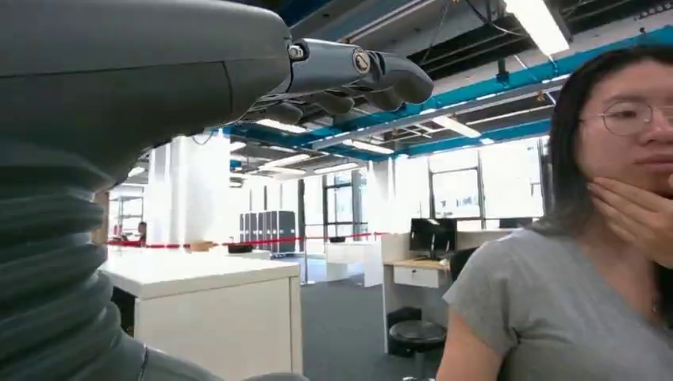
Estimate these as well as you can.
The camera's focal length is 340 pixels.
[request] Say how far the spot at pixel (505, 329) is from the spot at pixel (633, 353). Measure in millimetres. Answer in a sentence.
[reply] The vector from the spot at pixel (505, 329) to the spot at pixel (633, 353) has a length of 136 millimetres.
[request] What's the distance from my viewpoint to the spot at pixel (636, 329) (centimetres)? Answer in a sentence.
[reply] The z-distance from the camera to the spot at pixel (636, 329) is 41.4 centimetres.
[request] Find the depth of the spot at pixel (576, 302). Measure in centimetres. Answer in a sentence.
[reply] In this image, the depth of the spot at pixel (576, 302) is roughly 43.2 centimetres.
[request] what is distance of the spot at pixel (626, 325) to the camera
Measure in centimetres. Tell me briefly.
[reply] The depth of the spot at pixel (626, 325) is 41.6 centimetres.
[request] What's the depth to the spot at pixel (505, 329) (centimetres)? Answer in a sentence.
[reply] The spot at pixel (505, 329) is at a depth of 45.2 centimetres.
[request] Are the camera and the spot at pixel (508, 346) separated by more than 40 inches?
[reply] No.
